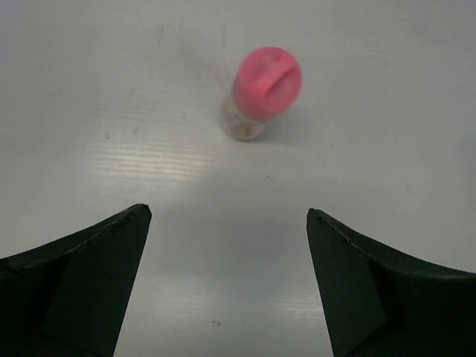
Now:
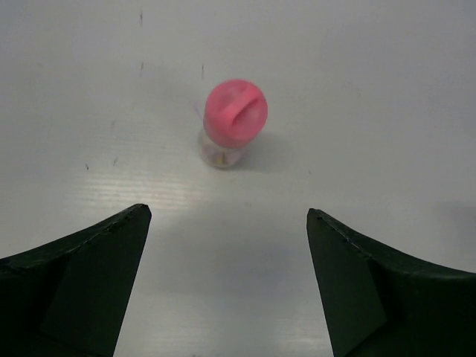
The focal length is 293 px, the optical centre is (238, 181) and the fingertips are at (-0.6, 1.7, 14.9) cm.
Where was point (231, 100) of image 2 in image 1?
[265, 70]
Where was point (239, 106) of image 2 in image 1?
[274, 77]
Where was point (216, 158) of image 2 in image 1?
[239, 130]
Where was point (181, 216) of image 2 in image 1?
[200, 188]
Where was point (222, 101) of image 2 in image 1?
[255, 71]
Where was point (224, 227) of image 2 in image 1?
[243, 200]
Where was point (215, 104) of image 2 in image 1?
[247, 74]
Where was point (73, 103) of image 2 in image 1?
[89, 70]
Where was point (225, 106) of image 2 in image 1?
[260, 76]
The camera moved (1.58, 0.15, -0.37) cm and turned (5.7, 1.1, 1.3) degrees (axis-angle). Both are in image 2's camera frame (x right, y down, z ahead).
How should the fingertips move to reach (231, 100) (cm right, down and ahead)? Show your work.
Match in image 1: (265, 70)
Lens distortion: small
With the camera's turn undone = (265, 70) rotated by (-5.7, -1.1, -1.3) degrees = (256, 102)
Parallax in x = 256 - 231 = 25 px
Pixels from centre = 256 - 238 = 18 px
Depth = (focal length * move right - pixels from centre * move ahead) / parallax = (293 * 1.58 - 18 * (-0.37)) / 25 = (462.94 - (-6.66)) / 25 = 469.6 / 25 = 18.8 cm
Right of the camera = (x - centre x) * depth / focal length = (231 - 238) * 18.8 / 293 = -0.4 cm
Down from the camera = (y - centre y) * depth / focal length = (100 - 181) * 18.8 / 293 = -5.2 cm
From the fingertips = (right, down, depth) - fingertips = (-0.4, -5.2, 18.8) - (-0.6, 1.7, 14.9) = (0.2, -6.9, 3.9) cm
Is that point where the fingertips would close? no
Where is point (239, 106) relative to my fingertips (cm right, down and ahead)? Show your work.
Match in image 1: (274, 77)
Lens distortion: small
With the camera's turn undone = (274, 77) rotated by (-5.7, -1.1, -1.3) degrees = (265, 108)
Parallax in x = 265 - 239 = 26 px
Pixels from centre = 265 - 238 = 27 px
Depth = (focal length * move right - pixels from centre * move ahead) / parallax = (293 * 1.58 - 27 * (-0.37)) / 26 = (462.94 - (-9.99)) / 26 = 472.93 / 26 = 18.2 cm
Right of the camera = (x - centre x) * depth / focal length = (239 - 238) * 18.2 / 293 = 0.1 cm
Down from the camera = (y - centre y) * depth / focal length = (106 - 181) * 18.2 / 293 = -4.7 cm
From the fingertips = (right, down, depth) - fingertips = (0.1, -4.7, 18.2) - (-0.6, 1.7, 14.9) = (0.7, -6.4, 3.3) cm
Is that point where the fingertips would close? no
